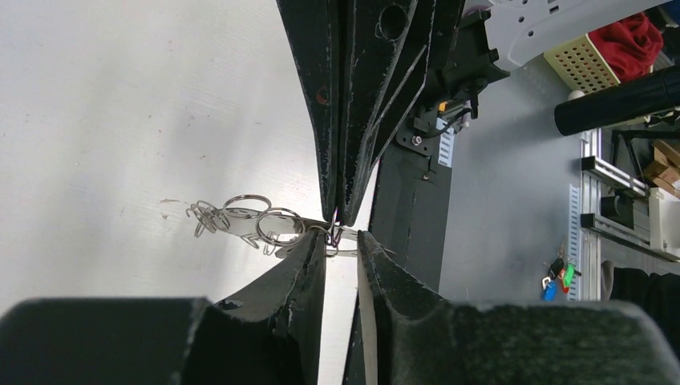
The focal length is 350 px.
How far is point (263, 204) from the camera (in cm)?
39.1
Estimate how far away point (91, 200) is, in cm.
31.3
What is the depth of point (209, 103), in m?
0.376
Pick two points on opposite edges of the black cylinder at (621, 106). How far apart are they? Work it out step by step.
Physical size ≈ 6.5 cm
Opposite edges: (614, 87), (626, 120)
Apparent size = √((626 − 614)² + (120 − 87)²) = 35 px
